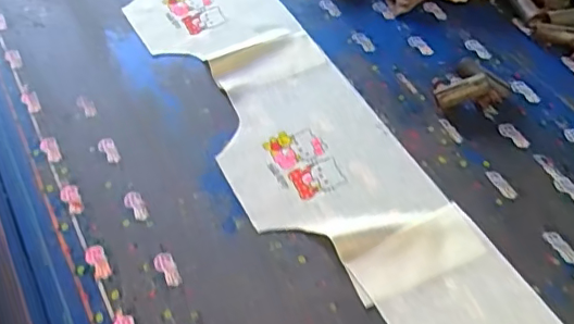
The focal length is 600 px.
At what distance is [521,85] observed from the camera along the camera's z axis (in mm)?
635

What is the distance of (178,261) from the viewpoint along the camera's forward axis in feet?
1.714

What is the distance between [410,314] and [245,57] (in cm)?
33.6

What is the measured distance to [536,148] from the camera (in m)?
0.585

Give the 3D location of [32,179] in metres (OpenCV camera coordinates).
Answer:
(-0.245, 0.017, 0.581)

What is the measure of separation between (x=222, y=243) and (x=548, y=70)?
1.320ft

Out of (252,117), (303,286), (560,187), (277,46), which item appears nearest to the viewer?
(303,286)

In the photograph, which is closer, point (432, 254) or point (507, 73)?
point (432, 254)

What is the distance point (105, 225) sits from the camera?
549mm

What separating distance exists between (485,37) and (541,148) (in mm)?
167

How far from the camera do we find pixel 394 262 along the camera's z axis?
508 mm

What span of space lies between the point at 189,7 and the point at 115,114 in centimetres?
17.8

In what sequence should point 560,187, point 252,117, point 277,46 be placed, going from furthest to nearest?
point 277,46, point 252,117, point 560,187

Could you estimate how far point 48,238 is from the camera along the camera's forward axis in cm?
54.3

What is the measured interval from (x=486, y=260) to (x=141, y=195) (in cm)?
31.5

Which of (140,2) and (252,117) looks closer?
(252,117)

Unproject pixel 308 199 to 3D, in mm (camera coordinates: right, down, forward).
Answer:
(20, 35, 559)

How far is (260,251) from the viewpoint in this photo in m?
0.520

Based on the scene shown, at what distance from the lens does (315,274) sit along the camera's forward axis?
1.671 ft

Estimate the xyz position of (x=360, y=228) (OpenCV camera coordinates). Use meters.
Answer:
(0.064, 0.058, 0.527)

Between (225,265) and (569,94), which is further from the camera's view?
(569,94)

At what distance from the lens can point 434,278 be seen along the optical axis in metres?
0.500

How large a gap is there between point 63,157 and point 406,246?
1.116 ft
